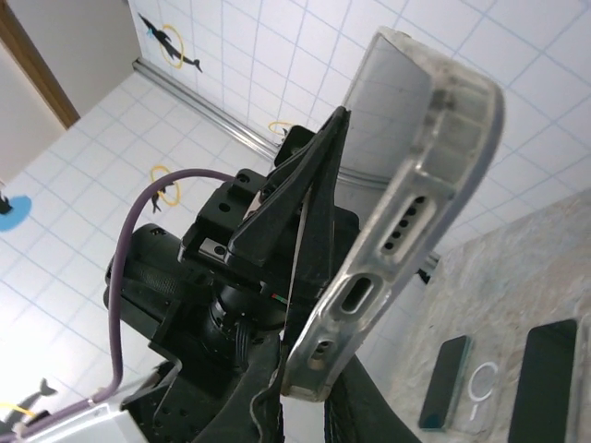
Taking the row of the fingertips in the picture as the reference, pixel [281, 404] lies below it.
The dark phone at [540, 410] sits 0.390 meters from the gripper's fingertips.
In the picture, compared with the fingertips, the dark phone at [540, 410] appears lower.
